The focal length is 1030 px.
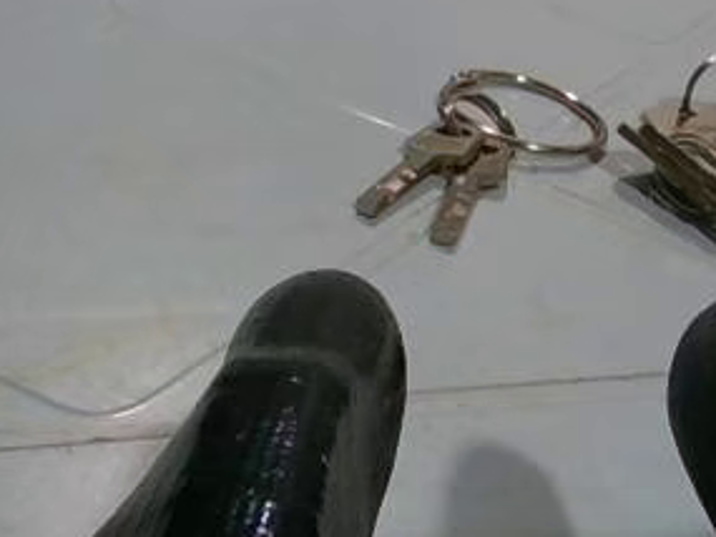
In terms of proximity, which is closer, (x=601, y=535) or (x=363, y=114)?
(x=601, y=535)

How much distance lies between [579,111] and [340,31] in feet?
0.217

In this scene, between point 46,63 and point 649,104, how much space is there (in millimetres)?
150

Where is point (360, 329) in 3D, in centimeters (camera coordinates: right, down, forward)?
(0.0, 0.5, 9.3)

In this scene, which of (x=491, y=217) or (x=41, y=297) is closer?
(x=41, y=297)

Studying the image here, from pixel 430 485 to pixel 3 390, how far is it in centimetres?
6.0

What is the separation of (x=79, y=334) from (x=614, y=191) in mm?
122

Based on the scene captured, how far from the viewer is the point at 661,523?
5.72 inches

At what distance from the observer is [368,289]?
104 millimetres

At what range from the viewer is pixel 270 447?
0.070 m

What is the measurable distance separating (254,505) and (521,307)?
0.404 feet

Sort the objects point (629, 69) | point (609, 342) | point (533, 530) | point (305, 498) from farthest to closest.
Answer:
point (629, 69)
point (609, 342)
point (533, 530)
point (305, 498)

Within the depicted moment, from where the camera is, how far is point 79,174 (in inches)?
7.58

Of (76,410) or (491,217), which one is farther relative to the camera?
(491,217)

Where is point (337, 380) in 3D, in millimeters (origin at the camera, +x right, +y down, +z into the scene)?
(-1, 8, 79)

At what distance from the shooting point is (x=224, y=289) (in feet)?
0.563

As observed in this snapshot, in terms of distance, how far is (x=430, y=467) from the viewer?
0.479 ft

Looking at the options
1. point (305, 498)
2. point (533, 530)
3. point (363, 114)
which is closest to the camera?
point (305, 498)

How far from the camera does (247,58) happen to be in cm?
24.6

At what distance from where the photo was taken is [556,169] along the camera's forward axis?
0.228 meters

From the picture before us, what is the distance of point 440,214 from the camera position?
20.3 centimetres

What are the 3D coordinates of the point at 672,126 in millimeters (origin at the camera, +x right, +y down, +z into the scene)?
(73, -33, 230)

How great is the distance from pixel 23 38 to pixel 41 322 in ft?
0.327
